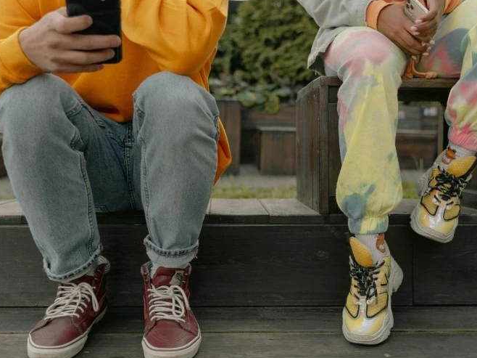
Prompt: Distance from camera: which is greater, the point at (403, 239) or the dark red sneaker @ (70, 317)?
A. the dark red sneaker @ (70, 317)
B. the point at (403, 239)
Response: B.

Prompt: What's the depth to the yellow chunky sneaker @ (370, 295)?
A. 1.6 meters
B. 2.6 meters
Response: A.

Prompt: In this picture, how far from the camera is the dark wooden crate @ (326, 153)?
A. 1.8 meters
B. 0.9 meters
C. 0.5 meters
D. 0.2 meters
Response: A.

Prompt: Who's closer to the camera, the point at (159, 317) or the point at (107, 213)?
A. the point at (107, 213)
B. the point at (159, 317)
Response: B.

